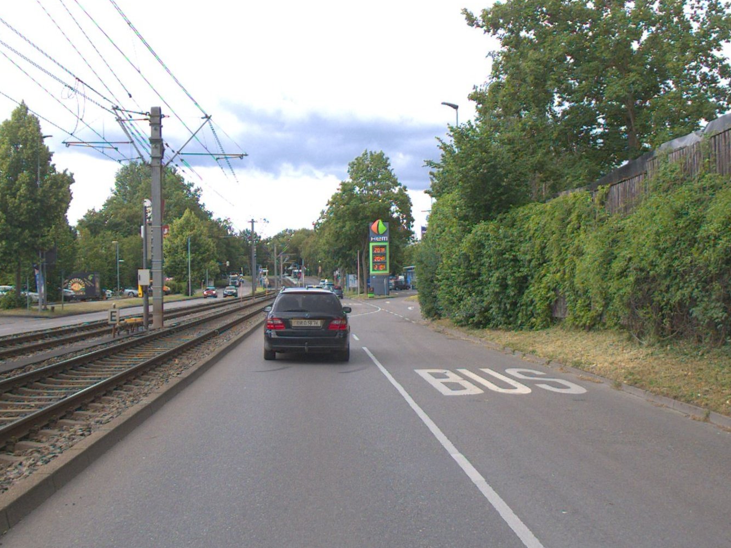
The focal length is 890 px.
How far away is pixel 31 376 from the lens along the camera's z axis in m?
13.6

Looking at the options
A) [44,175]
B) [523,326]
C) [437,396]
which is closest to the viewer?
[437,396]

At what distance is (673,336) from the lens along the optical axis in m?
14.9

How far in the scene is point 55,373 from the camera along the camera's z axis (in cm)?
1477

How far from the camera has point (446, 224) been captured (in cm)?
3299

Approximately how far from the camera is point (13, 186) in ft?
173

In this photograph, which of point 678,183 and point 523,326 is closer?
point 678,183

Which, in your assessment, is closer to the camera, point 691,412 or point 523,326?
point 691,412

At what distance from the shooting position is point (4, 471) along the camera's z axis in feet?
23.1

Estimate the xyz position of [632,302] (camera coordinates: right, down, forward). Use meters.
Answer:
(4.80, 0.49, 16.19)

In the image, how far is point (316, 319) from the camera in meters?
17.1

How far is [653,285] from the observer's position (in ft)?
50.0

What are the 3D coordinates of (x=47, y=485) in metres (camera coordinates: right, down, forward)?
(-2.27, 1.44, 6.25)

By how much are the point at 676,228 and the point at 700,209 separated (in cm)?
50

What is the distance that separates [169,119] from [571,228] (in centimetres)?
1620

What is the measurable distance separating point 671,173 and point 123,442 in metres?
10.9

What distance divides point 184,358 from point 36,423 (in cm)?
896

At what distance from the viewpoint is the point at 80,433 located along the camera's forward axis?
8.56 metres

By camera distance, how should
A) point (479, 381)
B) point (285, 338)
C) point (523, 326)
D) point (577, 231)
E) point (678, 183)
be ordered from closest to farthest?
point (479, 381)
point (678, 183)
point (285, 338)
point (577, 231)
point (523, 326)

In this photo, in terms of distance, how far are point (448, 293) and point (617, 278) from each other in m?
14.6

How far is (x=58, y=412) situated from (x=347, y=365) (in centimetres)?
858

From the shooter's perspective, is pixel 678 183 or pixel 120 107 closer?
pixel 678 183

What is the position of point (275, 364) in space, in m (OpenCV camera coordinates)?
(-1.79, 1.72, 17.68)
